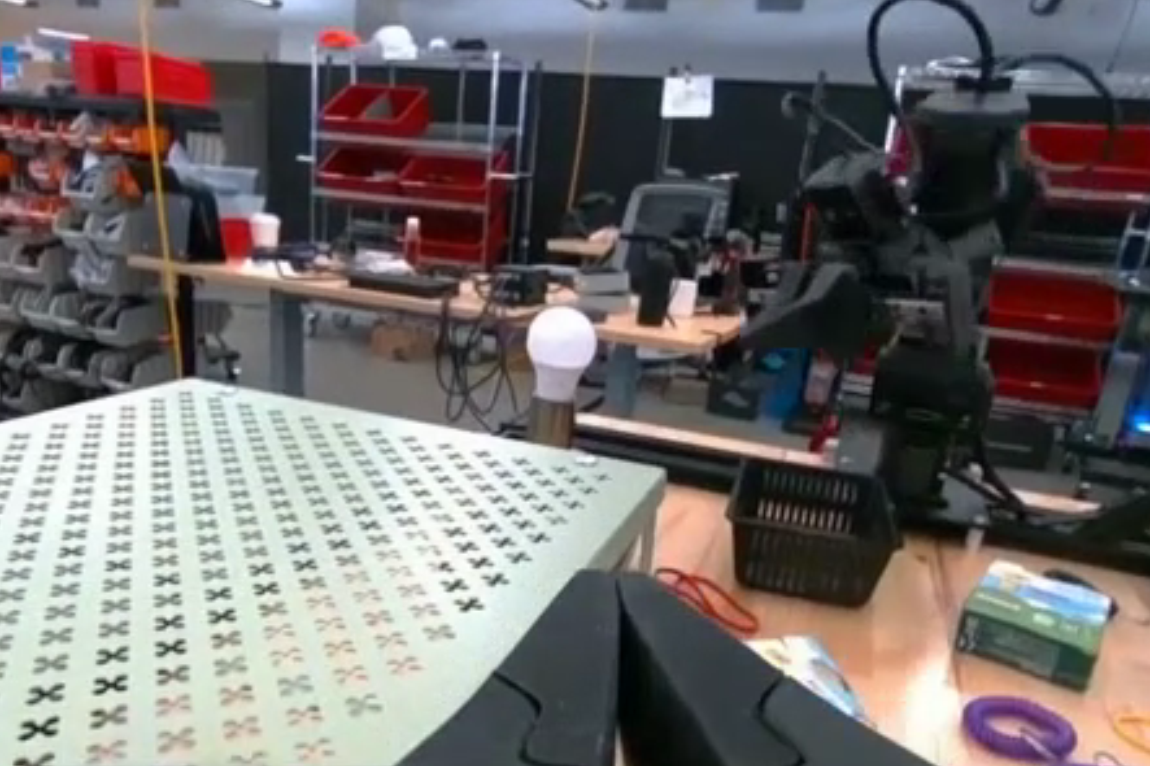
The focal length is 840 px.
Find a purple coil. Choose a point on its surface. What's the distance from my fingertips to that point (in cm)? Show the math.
Where the fingertips would meet: pixel (617, 617), depth ≈ 11.0 cm
Purple coil: pixel (1047, 730), depth ≈ 44.1 cm
Forward = object depth − fingertip depth = 44.1 − 11.0 = 33.1 cm
Right of the fingertips ≈ 25.8 cm
Down from the fingertips ≈ 11.8 cm
Total distance = √(forward² + right² + down²) = √(33.1² + 25.8² + 11.8²) = 43.6 cm
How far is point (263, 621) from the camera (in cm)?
19.3
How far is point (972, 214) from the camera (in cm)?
53.5
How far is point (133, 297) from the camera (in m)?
2.715
